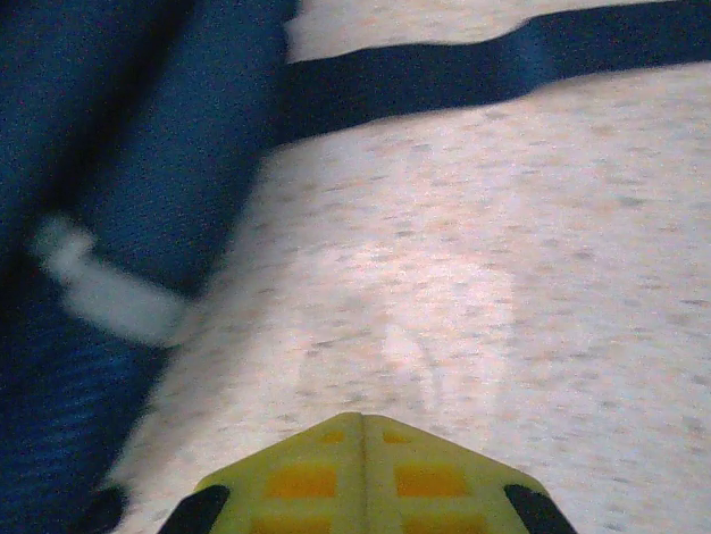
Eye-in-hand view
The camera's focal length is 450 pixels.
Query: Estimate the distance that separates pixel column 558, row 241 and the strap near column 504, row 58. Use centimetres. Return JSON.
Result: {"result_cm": 7.0}
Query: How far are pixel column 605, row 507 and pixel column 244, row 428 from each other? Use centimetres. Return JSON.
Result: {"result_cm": 12.4}
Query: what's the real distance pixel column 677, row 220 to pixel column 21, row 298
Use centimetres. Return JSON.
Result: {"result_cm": 21.0}
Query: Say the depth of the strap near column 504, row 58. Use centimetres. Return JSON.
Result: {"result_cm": 16.2}
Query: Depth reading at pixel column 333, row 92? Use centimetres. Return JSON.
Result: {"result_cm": 16.0}
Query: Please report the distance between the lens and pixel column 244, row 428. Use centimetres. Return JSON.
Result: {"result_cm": 14.6}
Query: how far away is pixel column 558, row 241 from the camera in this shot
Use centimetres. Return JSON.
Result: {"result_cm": 15.6}
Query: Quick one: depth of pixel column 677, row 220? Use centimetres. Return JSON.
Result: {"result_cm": 15.8}
